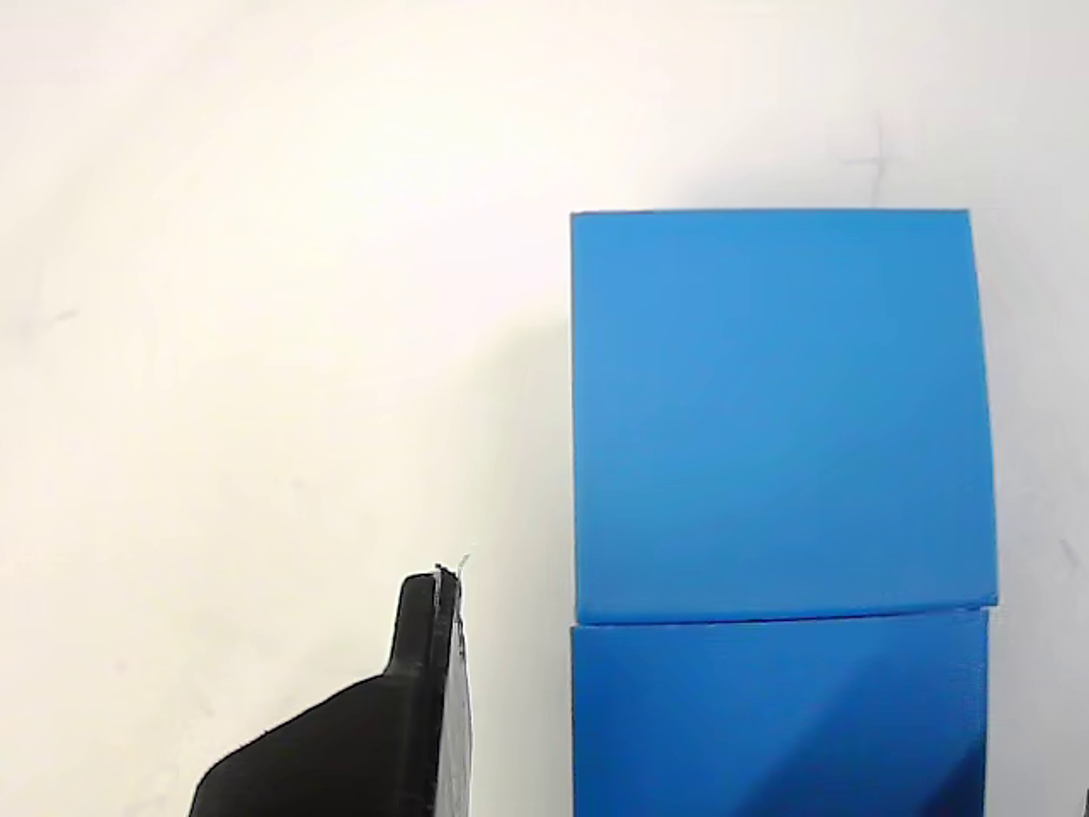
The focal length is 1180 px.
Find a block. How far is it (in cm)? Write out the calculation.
Location: (785, 429)
Edge pixels: (573, 419), (986, 410)
Size in pixels = √((986 − 573)² + (419 − 410)²) = 413 px
Real size ≈ 5.3 cm
Distance from the camera = focal length × real size ÷ size in pixels = 1180 × 5.3 ÷ 413 = 15.1 cm
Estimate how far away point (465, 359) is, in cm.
20.0
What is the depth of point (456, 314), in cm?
20.2
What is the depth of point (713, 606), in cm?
14.0
